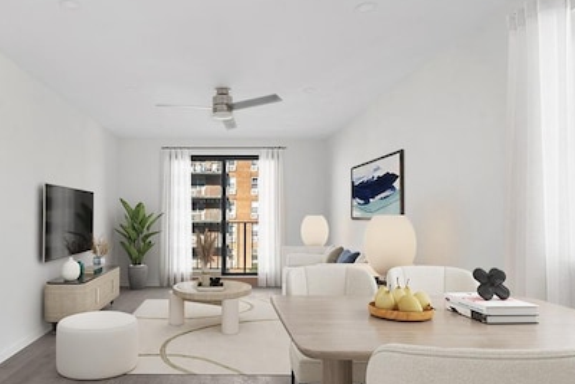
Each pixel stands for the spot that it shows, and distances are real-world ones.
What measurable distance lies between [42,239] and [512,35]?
13.3ft

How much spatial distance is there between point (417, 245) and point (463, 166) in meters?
1.00

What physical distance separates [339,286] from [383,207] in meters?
2.27

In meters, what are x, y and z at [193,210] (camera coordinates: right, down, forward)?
(-1.66, 0.33, 7.33)

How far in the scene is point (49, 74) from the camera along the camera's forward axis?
12.3 ft

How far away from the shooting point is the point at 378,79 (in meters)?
4.39

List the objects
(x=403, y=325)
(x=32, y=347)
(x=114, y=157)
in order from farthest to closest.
1. (x=114, y=157)
2. (x=32, y=347)
3. (x=403, y=325)

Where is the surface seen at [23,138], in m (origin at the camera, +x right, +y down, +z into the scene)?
(-2.36, -0.48, 3.59)

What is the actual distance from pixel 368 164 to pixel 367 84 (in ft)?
3.60

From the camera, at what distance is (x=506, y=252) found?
8.66 ft

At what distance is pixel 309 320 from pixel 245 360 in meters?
1.94

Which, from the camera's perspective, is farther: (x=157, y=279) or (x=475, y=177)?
(x=157, y=279)

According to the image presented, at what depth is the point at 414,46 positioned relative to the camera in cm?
358

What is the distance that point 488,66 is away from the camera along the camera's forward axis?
3.12 metres

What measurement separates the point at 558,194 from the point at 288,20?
75.1 inches

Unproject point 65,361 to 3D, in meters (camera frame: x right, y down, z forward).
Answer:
(-1.59, 1.21, 2.81)

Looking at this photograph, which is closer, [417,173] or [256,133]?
[417,173]

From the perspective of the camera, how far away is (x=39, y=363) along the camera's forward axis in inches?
122

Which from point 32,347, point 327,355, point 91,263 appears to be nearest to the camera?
point 327,355

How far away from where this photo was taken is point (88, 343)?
279cm

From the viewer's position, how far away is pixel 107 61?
138 inches

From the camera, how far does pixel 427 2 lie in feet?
9.37

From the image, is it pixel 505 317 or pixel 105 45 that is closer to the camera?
pixel 505 317
